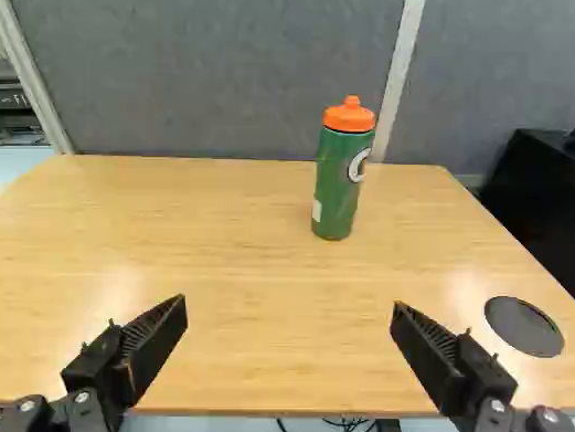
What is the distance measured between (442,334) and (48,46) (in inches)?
35.65

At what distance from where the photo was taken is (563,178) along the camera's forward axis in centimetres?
56.6

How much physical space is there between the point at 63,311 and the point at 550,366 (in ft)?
1.989

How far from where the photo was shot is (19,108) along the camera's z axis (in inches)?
87.94

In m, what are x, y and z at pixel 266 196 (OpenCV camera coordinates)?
(-0.046, -0.041, 0.585)

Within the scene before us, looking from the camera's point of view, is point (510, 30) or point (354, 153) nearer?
point (354, 153)

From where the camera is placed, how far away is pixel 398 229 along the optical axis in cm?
49.8

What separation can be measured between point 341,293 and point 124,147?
71.5cm

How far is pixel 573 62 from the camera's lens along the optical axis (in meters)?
0.633

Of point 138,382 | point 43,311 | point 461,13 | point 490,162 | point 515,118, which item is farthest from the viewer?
point 490,162

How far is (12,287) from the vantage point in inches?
13.96

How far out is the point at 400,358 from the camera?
29.1cm

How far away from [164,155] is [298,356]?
680 millimetres

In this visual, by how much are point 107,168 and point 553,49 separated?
1090mm

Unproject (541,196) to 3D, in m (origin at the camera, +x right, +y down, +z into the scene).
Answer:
(0.595, -0.046, 0.615)

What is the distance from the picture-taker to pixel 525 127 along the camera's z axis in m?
0.715

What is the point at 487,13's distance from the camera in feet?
1.943

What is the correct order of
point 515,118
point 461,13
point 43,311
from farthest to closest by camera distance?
point 515,118
point 461,13
point 43,311

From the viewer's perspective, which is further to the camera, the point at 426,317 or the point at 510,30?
the point at 510,30

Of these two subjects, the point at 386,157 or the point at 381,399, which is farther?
the point at 386,157

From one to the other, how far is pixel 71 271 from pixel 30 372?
0.160 metres

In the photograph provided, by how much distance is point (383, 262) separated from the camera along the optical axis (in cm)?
42.5

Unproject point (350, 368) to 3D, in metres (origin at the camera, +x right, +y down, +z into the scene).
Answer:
(0.071, 0.172, 0.280)
